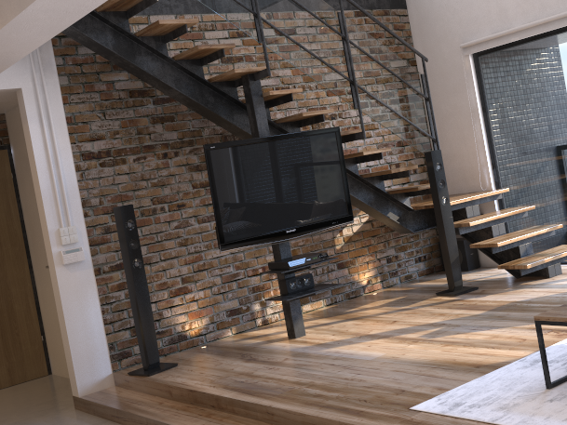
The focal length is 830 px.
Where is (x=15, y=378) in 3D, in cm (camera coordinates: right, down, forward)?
(-238, 148, 758)

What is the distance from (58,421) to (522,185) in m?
4.42

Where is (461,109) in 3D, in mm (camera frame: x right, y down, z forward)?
(1714, -996, 7839)

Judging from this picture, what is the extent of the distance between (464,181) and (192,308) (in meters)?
3.01

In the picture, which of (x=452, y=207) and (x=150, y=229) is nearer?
(x=150, y=229)

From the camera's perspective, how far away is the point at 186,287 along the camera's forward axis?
662 centimetres

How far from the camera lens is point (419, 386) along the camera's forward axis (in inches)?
170

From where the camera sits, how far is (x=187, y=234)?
21.9ft

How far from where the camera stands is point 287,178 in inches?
239

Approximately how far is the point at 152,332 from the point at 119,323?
1.34ft

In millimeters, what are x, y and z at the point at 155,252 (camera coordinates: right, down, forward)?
(-984, 308, 6497)

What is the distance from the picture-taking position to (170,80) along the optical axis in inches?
242

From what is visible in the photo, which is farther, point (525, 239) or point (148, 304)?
point (525, 239)

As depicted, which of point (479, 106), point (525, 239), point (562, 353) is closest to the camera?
point (562, 353)

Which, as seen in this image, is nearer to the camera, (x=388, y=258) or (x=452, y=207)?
(x=452, y=207)

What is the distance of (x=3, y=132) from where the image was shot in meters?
7.66

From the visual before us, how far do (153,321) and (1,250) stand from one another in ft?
7.41

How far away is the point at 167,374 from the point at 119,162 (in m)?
1.66

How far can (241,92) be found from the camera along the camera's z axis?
7030mm

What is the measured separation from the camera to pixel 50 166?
607 centimetres

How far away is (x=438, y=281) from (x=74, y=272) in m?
3.31

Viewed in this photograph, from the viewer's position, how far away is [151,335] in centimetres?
600

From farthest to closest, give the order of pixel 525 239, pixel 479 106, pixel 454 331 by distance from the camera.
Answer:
pixel 479 106 > pixel 525 239 > pixel 454 331
